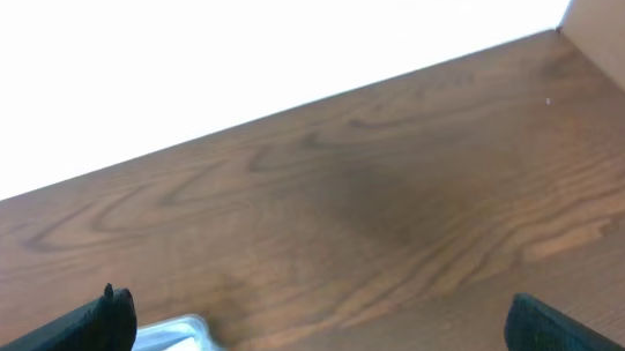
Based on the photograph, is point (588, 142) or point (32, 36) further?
point (588, 142)

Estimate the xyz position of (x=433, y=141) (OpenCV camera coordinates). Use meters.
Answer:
(0.175, -0.049, 0.536)

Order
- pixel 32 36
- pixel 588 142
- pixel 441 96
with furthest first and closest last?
pixel 441 96, pixel 588 142, pixel 32 36

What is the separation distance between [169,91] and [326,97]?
0.787 ft

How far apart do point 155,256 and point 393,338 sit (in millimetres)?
321

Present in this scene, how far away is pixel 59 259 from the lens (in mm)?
521

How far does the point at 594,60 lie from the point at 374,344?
1.803ft

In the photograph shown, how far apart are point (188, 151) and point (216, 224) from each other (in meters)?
0.147

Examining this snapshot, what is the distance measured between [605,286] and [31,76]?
696 mm

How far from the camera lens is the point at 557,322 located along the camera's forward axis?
2.87 inches

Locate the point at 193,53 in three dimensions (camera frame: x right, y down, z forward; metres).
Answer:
(-0.153, -0.157, 0.487)

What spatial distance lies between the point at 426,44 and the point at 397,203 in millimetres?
269

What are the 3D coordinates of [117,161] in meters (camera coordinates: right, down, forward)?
(-0.306, -0.022, 0.594)

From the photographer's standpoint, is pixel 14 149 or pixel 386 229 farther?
pixel 14 149

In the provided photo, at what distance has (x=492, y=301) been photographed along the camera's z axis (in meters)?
0.401

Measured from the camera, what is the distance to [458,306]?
0.405 metres

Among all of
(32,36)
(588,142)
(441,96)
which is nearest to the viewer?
(32,36)

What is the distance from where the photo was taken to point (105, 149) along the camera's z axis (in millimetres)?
568

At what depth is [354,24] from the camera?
523 millimetres

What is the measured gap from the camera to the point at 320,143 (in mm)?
566

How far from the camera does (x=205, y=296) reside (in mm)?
458

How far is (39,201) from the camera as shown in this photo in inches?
23.07
